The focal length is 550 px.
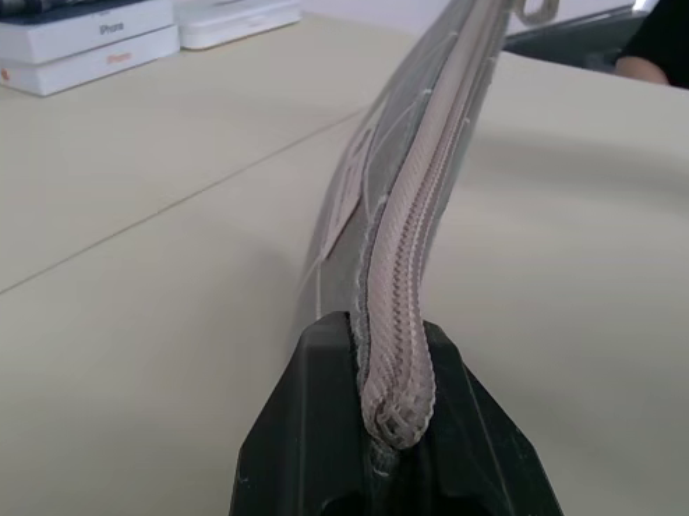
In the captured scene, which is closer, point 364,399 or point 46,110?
point 364,399

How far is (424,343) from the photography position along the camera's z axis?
0.231ft

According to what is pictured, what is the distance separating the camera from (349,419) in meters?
0.062

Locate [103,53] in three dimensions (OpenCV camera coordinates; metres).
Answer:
(-0.213, -0.181, 0.478)

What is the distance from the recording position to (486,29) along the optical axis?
0.388 feet

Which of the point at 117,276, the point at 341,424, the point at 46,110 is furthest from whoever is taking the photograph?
the point at 46,110

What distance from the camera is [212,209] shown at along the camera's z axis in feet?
1.039

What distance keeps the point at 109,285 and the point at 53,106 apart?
0.829ft

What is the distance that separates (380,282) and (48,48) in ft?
1.509

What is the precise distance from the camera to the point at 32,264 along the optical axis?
26.1cm

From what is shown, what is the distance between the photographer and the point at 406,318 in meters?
0.072

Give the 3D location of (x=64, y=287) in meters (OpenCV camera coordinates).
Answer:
(-0.133, 0.014, 0.253)

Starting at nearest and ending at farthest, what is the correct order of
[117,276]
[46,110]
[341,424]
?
[341,424], [117,276], [46,110]

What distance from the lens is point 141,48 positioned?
0.516 metres

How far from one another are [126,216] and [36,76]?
8.70 inches

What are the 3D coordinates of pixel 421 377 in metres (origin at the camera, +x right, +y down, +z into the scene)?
(0.009, 0.014, 0.066)

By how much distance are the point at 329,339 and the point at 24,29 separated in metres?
0.457

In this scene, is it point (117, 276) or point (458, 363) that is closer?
point (458, 363)

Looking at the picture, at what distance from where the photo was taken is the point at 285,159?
37.7cm

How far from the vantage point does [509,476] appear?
0.060 meters

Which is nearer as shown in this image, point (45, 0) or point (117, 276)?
point (117, 276)
